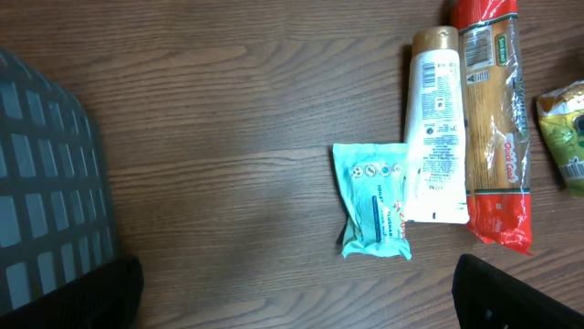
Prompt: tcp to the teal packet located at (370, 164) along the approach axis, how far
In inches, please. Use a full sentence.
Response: For the fingertips to be even with the teal packet located at (370, 164), the arm must advance 8.8 inches.

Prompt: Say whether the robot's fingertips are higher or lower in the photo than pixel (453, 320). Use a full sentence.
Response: The robot's fingertips are higher in the photo.

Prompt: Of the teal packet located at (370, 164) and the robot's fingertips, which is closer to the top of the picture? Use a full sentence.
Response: The teal packet located at (370, 164) is closer to the top edge than the robot's fingertips.

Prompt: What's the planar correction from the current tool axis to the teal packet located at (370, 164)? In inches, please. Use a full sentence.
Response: The alignment correction needed for the teal packet located at (370, 164) in the end effector's frame is 3.3 inches to the right and 2.8 inches down.

